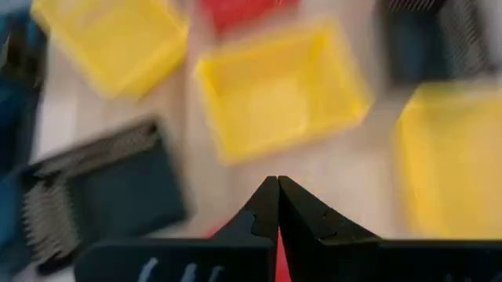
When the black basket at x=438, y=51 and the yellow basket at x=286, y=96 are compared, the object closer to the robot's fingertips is the yellow basket.
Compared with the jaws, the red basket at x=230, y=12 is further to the left in the image.
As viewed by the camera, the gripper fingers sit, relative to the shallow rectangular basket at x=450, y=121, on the left.
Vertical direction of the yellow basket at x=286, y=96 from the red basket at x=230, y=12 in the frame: down
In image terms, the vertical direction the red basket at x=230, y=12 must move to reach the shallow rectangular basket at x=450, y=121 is down.
